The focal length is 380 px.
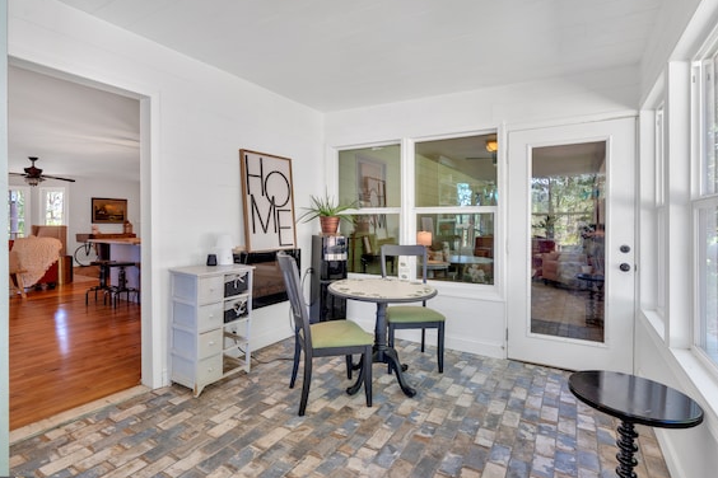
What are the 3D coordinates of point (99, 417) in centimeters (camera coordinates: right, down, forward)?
(-159, 110, 236)

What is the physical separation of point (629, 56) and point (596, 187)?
0.98 meters

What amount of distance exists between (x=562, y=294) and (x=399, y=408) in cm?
178

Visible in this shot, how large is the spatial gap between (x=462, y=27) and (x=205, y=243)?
98.3 inches

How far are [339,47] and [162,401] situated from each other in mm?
2765

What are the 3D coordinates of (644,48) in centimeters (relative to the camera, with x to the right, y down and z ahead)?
(200, -133, 262)

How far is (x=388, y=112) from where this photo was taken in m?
4.02

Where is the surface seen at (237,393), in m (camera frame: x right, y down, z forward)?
(-0.86, 1.10, 2.71)

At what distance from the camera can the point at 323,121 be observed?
14.6ft

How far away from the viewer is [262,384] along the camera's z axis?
2.86m

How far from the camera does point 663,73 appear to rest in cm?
204

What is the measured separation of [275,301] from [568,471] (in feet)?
8.73

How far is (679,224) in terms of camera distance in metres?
1.95

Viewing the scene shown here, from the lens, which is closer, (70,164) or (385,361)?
(385,361)

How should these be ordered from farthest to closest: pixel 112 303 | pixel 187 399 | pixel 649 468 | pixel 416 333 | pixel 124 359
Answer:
pixel 112 303 > pixel 416 333 > pixel 124 359 > pixel 187 399 > pixel 649 468

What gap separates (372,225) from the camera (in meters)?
4.29

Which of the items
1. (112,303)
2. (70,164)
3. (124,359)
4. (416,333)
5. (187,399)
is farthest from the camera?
(70,164)

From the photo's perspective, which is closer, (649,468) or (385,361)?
(649,468)

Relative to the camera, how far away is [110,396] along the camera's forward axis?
8.64ft

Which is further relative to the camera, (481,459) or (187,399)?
(187,399)

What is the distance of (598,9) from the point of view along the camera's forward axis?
2.19m

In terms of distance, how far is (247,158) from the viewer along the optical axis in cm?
343

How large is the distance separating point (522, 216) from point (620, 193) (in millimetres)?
735
